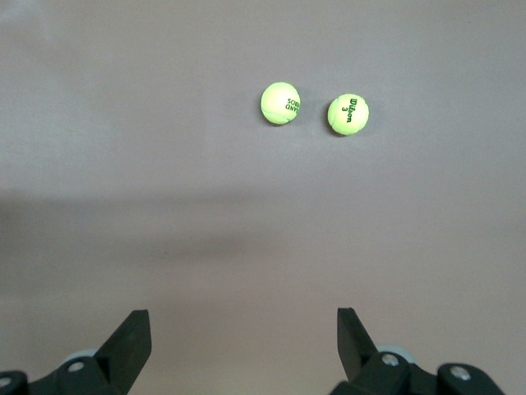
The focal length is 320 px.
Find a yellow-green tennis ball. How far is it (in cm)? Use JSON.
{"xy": [348, 115], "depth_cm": 52.8}
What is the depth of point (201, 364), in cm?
66.0
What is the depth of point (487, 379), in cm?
9.4
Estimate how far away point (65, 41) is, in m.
0.573
